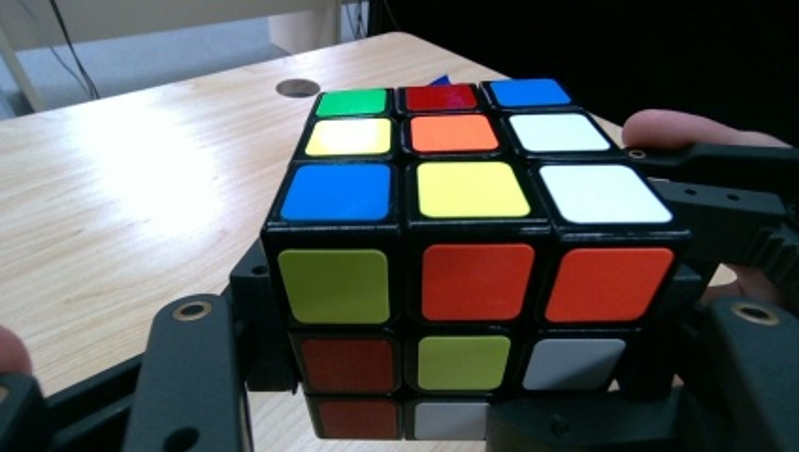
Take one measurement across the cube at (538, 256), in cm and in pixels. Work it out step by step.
Physical size ~ 6.0 cm
Edge pixels: (270, 273), (684, 247)
Size in pixels = sqrt((684 - 270)**2 + (273 - 247)**2) = 415 px
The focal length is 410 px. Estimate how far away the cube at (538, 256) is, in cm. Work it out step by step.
Distance from the camera = focal length * physical size / size in pixels = 410 * 6.0 / 415 = 5.9 cm
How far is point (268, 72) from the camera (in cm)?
48.7
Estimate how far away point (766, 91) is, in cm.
80.2
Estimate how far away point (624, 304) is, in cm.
6.2
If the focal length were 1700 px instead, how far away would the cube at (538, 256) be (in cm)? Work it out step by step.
Distance from the camera = focal length * physical size / size in pixels = 1700 * 6.0 / 415 = 24.6 cm
